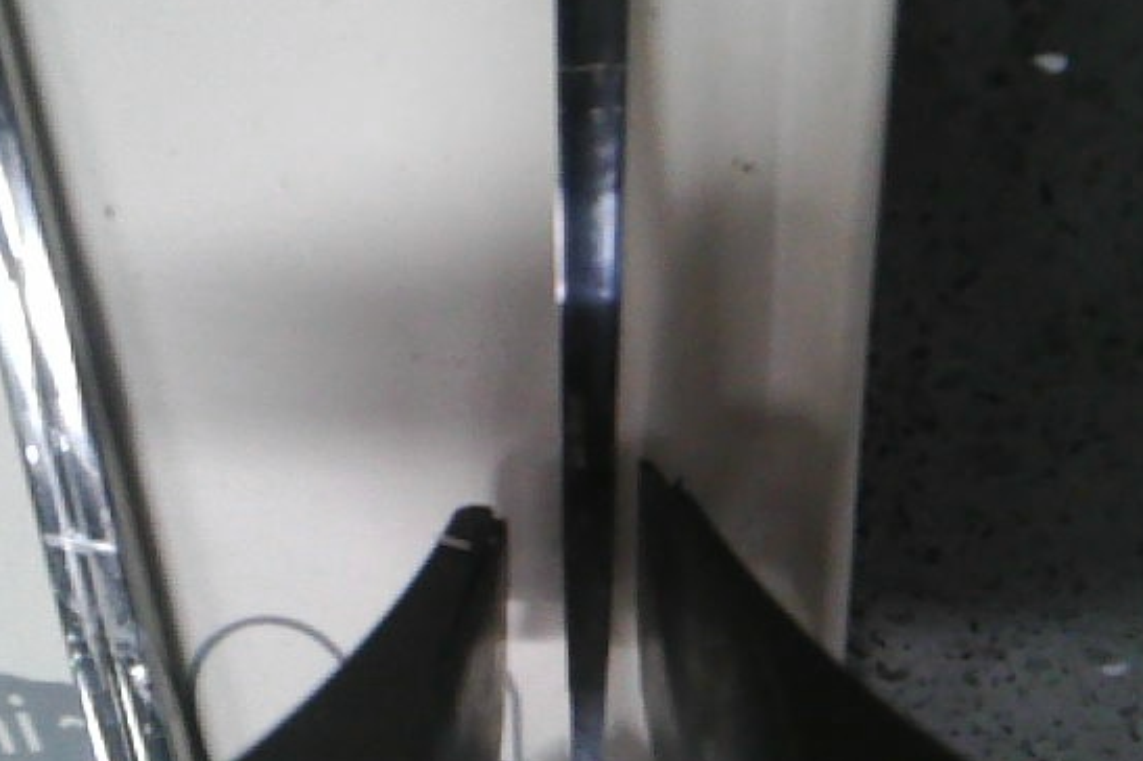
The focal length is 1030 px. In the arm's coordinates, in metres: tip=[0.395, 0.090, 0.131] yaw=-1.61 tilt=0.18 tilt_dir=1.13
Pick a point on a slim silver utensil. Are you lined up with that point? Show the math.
Slim silver utensil: at (138, 728)
Spot straight below the gripper: (596, 535)
Gap right in the picture: about -0.065 m
Gap up in the picture: about -0.035 m
Picture right, in the arm's axes = (cos(yaw), sin(yaw)) = (cos(-1.61), sin(-1.61)) = (-0.039, -0.999)
Picture up, in the arm's axes = (-sin(yaw), cos(yaw)) = (0.999, -0.039)
Move = gap right * picture right + gap up * picture up = -0.065 * (-0.039, -0.999) + (-0.035) * (0.999, -0.039) = (-0.032, 0.066) m
Goal = tip + move = (0.395, 0.090) + (-0.032, 0.066) = (0.363, 0.156) m
Distance to move = sqrt((-0.032)^2 + 0.066^2) = 0.073 m
Lined up (within 0.02 m)? 0.073 >= 0.02, so no
